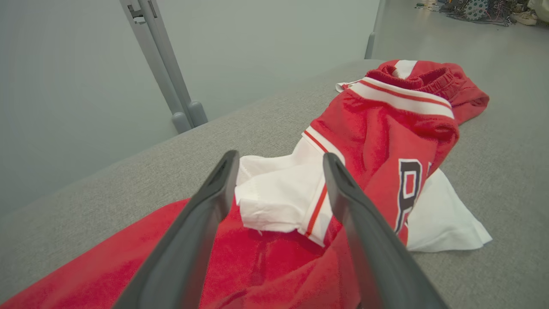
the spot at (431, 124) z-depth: 15.0 cm
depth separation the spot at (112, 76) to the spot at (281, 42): 25.3 cm
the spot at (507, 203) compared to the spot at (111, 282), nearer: the spot at (111, 282)
